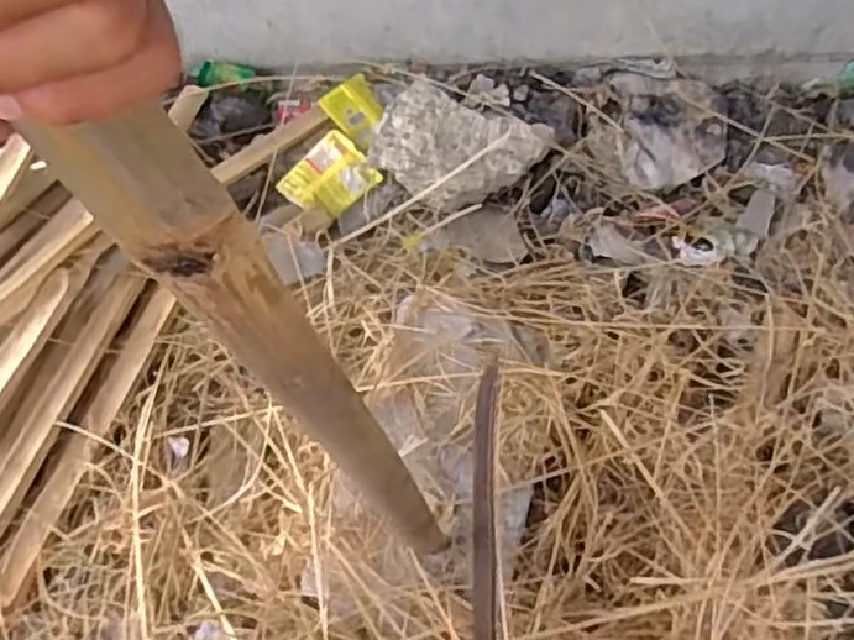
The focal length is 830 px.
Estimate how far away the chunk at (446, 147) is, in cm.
116.5
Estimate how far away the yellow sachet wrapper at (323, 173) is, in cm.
118.1
